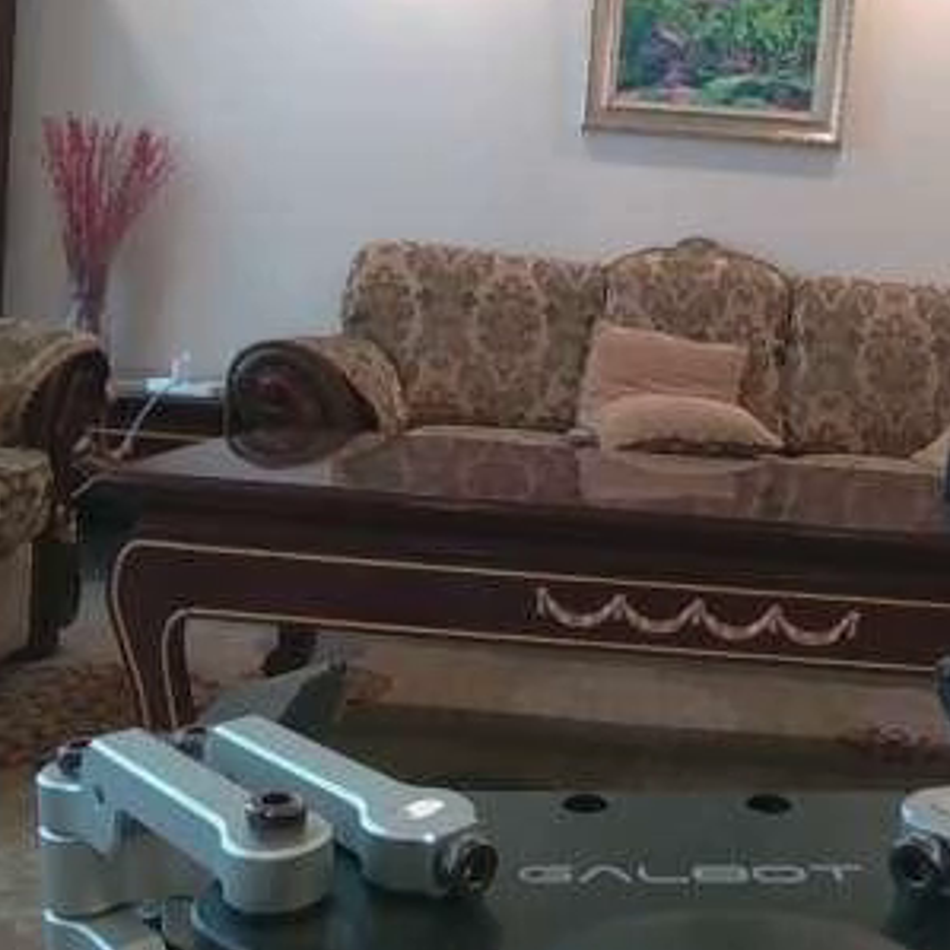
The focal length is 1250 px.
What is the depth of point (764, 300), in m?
3.607
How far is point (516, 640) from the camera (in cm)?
177.4
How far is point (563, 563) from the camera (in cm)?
176.3
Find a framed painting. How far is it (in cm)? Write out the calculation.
Position in the image: (726, 30)
Opposite edges: (593, 20), (850, 40)
Apparent size = √((850 − 593)² + (40 − 20)²) = 258 px
Physical size ≈ 78.9 cm
Distance = focal length × physical size / apparent size = 1250 × 78.9 / 258 = 382.3 cm
